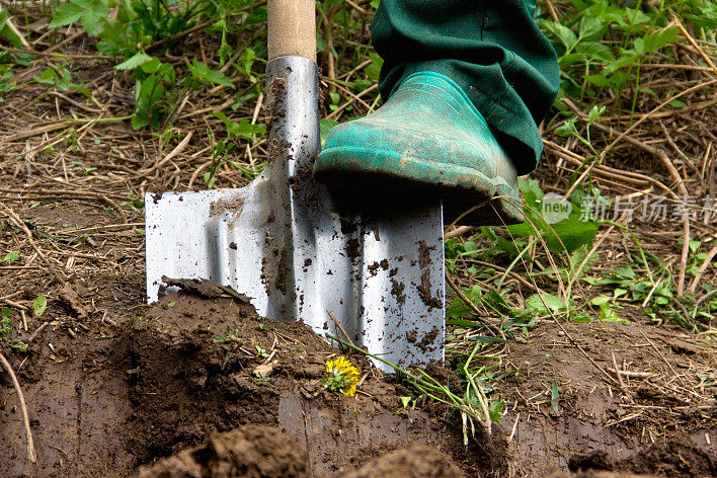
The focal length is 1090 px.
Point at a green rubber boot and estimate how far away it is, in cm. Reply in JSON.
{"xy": [425, 154], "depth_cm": 80.8}
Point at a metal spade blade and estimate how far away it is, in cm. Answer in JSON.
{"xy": [309, 241], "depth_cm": 84.5}
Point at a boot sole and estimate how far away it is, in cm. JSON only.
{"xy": [395, 185], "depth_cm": 81.7}
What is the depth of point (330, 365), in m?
0.773
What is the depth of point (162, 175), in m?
1.066
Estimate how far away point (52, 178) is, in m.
1.027
